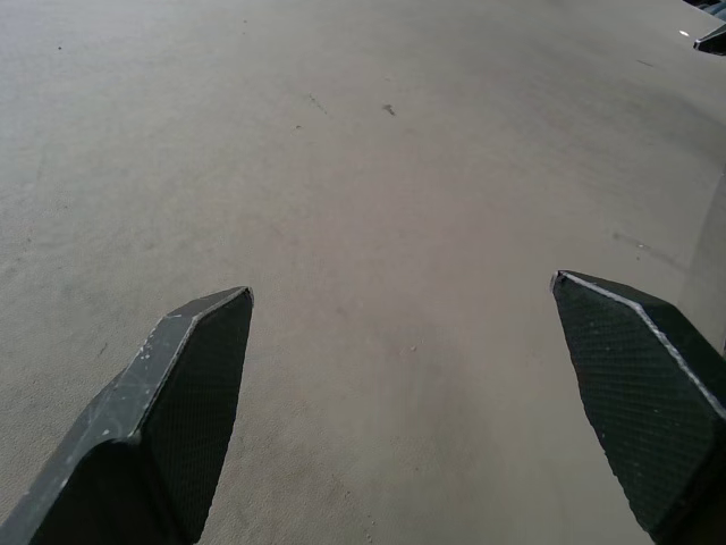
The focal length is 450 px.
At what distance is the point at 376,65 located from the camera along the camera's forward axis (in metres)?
0.236

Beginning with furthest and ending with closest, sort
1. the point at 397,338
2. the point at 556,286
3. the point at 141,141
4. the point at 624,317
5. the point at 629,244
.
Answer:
the point at 629,244
the point at 141,141
the point at 397,338
the point at 556,286
the point at 624,317

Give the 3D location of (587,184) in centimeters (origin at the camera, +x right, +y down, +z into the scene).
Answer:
(11.0, -4.4, 21.8)

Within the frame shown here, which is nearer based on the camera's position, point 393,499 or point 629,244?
point 393,499

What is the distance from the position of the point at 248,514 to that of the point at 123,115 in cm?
14.3

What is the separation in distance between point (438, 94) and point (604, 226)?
10.6 centimetres

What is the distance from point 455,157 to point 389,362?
113 millimetres

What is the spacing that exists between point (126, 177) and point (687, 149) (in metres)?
0.312

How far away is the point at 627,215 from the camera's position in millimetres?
210

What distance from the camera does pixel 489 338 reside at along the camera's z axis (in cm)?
14.1

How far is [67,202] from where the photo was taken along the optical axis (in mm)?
133

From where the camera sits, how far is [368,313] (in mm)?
137

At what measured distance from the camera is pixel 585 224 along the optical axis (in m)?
0.196

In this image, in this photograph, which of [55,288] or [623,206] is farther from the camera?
[623,206]

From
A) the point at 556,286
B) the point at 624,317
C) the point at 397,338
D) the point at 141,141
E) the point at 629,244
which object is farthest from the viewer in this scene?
the point at 629,244

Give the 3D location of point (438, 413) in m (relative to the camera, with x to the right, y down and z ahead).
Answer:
(0.020, 0.038, 0.121)

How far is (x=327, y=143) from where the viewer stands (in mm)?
183

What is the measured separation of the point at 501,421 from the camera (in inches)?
4.85

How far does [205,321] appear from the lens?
77mm

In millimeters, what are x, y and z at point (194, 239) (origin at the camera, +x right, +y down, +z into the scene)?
(-52, -11, 137)

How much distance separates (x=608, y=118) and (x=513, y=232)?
0.153m

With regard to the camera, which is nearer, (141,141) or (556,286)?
(556,286)

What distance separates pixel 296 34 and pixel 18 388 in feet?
0.678
